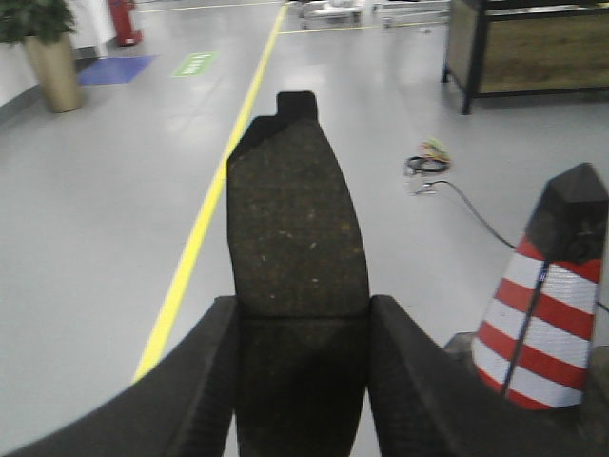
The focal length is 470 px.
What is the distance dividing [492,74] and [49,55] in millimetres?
2830

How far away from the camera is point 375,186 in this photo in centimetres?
218.0

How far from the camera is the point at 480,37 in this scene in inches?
101.99

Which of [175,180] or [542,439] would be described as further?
[175,180]

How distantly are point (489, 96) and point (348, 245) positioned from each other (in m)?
2.94

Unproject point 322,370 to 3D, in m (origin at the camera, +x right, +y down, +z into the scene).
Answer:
(0.005, 0.038, 0.114)

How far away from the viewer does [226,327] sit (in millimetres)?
104

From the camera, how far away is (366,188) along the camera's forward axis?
216.9cm

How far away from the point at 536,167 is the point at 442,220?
2.160 feet

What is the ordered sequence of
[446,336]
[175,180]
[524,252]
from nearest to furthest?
1. [524,252]
2. [446,336]
3. [175,180]

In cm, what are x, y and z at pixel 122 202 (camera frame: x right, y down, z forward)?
(-84.3, -5.0, 221.2)

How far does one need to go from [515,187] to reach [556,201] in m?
1.28

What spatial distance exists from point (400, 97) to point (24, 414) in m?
2.66

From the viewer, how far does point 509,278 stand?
41.37 inches

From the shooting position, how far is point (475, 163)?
7.534 feet

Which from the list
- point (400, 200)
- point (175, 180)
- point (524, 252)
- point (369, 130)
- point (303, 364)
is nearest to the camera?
point (303, 364)

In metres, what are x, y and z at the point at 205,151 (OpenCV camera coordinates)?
(-0.543, -0.340, 2.620)

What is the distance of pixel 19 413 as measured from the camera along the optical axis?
1.28 metres

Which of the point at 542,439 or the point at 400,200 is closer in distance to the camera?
the point at 542,439

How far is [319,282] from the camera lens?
114mm

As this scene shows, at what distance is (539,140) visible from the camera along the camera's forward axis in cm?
245.0

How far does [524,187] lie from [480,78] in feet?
2.97

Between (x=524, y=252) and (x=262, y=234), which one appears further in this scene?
(x=524, y=252)
